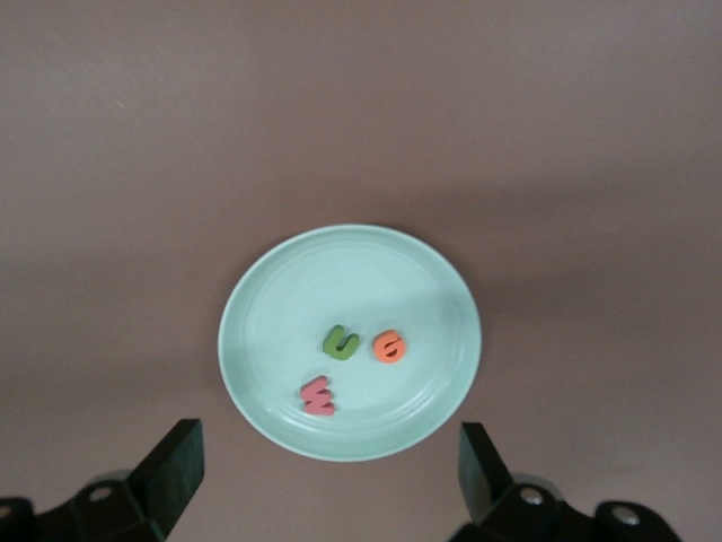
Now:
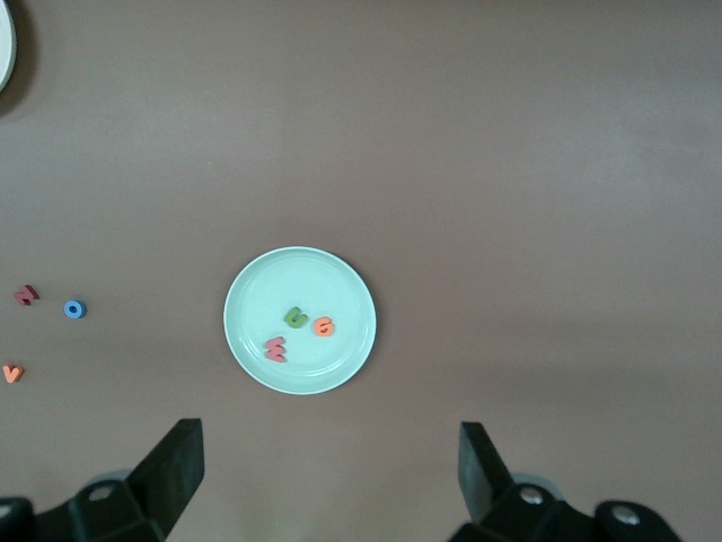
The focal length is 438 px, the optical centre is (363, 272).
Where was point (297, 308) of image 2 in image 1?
[340, 327]
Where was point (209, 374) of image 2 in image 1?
[218, 454]
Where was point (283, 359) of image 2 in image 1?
[333, 409]
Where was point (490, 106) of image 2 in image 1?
out of view
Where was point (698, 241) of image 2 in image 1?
out of view
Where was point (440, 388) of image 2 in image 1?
[580, 395]
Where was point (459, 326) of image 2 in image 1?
[603, 298]
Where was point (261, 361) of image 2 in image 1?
[296, 421]
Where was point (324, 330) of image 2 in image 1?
[391, 352]
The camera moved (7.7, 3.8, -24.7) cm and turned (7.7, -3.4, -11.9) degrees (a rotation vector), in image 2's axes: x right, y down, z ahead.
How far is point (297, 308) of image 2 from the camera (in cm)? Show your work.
Match in image 1: (340, 327)
Lens distortion: small
Corrected for the turn = (340, 327) rotated by (-7.7, 3.4, 11.9) degrees = (348, 384)
Parallax in y = 384 - 308 = 76 px
Pixels from centre = 384 - 272 = 112 px
Depth = (focal length · move down - pixels from centre · move ahead) / parallax = (438 · 3.8 - 112 · (-24.7)) / 76 = (1664.4 - (-2766.4)) / 76 = 4430.8 / 76 = 58.3 cm
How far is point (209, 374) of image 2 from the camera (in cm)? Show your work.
Match in image 1: (218, 454)
Lens distortion: small
Corrected for the turn = (218, 454) rotated by (-7.7, 3.4, 11.9) degrees = (196, 489)
Parallax in y = 489 - 374 = 115 px
Pixels from centre = 489 - 272 = 217 px
Depth = (focal length · move down - pixels from centre · move ahead) / parallax = (438 · 3.8 - 217 · (-24.7)) / 115 = (1664.4 - (-5359.9)) / 115 = 7024.3 / 115 = 61.1 cm
